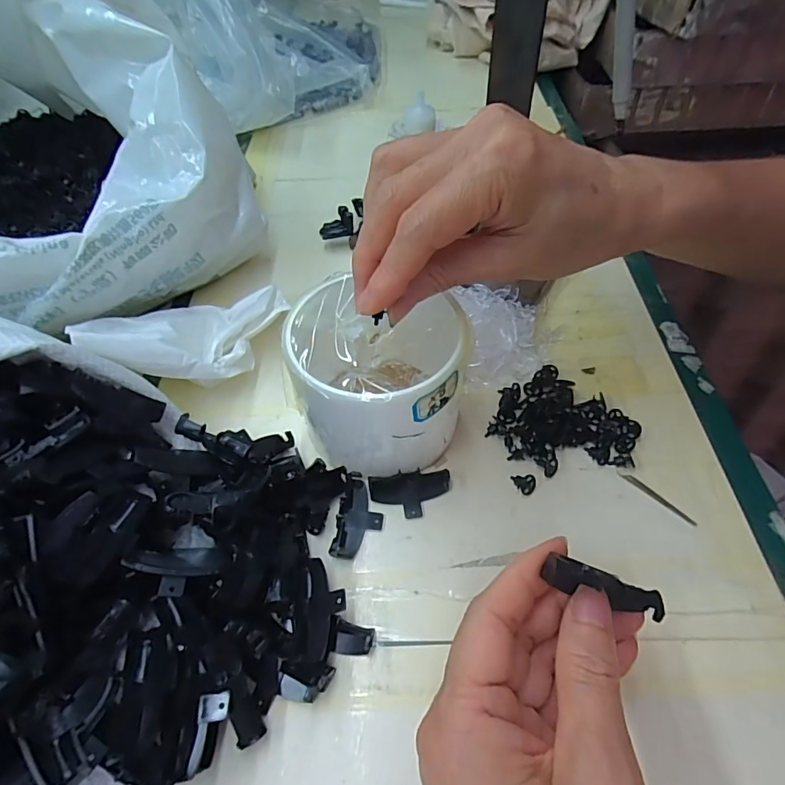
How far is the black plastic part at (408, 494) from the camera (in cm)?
24.3
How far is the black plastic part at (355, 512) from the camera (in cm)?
23.4
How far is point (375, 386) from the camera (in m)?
0.207
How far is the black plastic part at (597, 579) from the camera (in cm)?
17.0
